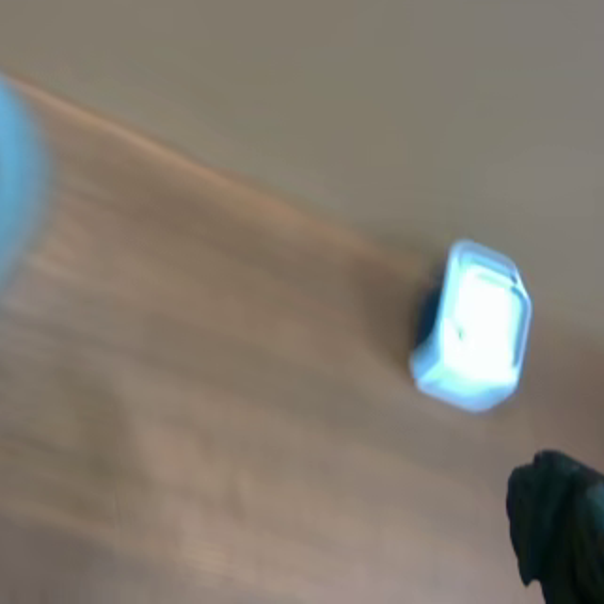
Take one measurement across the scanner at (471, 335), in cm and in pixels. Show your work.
Real size ~ 16.4 cm
Endpoints: (459, 407), (486, 247)
Size in the image = sqrt((486 - 459)**2 + (407 - 247)**2) = 162 px
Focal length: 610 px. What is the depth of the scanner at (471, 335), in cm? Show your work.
Distance = focal length * real size / size in the image = 610 * 16.4 / 162 = 61.8 cm
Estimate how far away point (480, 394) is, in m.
0.611
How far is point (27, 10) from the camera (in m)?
0.551
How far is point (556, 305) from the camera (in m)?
0.727
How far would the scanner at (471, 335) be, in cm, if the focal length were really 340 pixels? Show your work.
Distance = focal length * real size / size in the image = 340 * 16.4 / 162 = 34.4 cm
